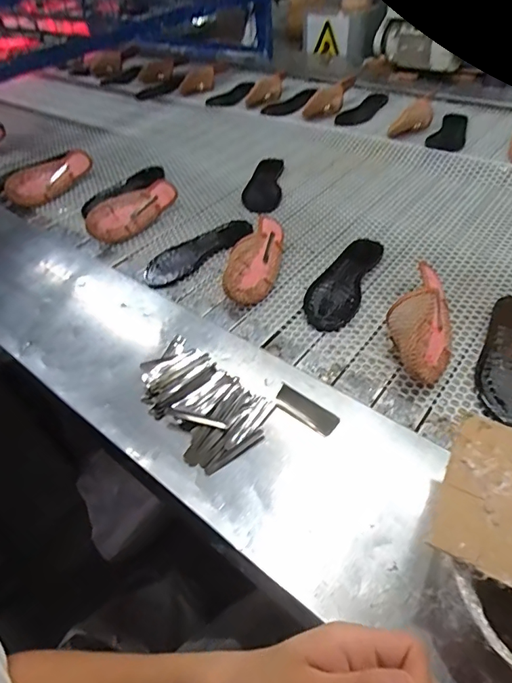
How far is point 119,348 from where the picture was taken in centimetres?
68.6

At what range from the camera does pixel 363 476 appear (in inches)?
20.04

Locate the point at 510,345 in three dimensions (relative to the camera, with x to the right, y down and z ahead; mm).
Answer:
(374, 6, 634)

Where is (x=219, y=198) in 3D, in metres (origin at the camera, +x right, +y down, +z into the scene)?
(-0.087, -0.340, 1.022)

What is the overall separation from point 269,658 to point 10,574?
1.01 m

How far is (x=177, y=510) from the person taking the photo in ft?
3.66

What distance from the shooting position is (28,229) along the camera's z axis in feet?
3.30

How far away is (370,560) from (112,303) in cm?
55.9

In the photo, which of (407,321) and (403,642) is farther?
(407,321)

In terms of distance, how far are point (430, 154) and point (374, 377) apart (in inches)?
27.66

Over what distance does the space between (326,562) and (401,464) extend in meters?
0.15

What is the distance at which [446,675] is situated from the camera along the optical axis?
366mm

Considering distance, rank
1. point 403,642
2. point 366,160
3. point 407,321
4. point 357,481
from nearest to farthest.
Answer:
point 403,642
point 357,481
point 407,321
point 366,160

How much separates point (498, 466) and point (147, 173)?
1.02 metres

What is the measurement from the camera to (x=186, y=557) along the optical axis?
1.09 meters

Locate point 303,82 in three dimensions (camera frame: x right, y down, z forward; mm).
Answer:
(158, -855, 1422)

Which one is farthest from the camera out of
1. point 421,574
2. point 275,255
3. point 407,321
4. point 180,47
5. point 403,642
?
point 180,47

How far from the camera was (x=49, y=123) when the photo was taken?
1269 mm

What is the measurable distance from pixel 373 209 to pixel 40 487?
1.01 metres

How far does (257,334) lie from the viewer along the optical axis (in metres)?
0.71

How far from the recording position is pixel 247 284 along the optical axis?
744 millimetres

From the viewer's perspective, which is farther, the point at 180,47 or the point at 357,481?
the point at 180,47

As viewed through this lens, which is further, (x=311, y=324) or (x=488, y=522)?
(x=311, y=324)
